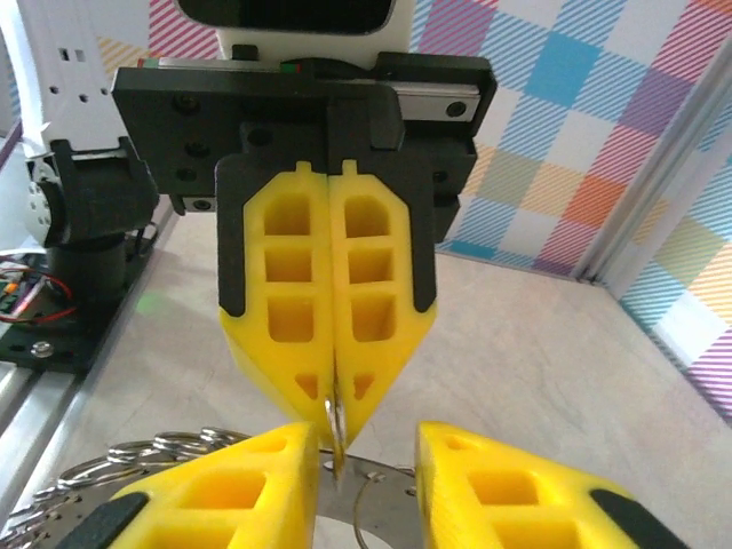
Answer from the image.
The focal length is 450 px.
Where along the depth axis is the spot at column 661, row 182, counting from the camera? ~75.1 centimeters.
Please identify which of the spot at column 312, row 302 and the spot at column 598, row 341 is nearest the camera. The spot at column 312, row 302.
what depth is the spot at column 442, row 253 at ~75.7 centimeters.
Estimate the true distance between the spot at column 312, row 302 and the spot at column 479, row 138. ~67.5 centimeters.
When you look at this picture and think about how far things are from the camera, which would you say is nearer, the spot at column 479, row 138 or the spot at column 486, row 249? The spot at column 479, row 138.
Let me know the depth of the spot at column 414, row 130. ~14.0 centimeters.
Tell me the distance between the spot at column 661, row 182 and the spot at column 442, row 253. ~39.0 centimeters.
